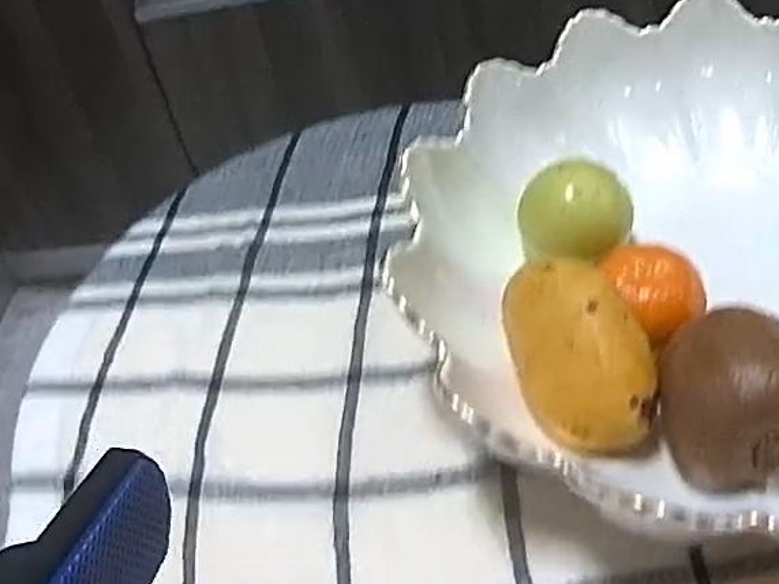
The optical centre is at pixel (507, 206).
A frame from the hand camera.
(1) Assuming the axes x right, y up, z backward, what is the location of the kiwi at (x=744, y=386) in cm relative to the camera?
Solution: 7.5, -5.2, -25.1
(2) Find the yellow mango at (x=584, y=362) in the camera frame (x right, y up, z backward) and report its coordinates in cm.
Solution: 2.6, -4.6, -26.8
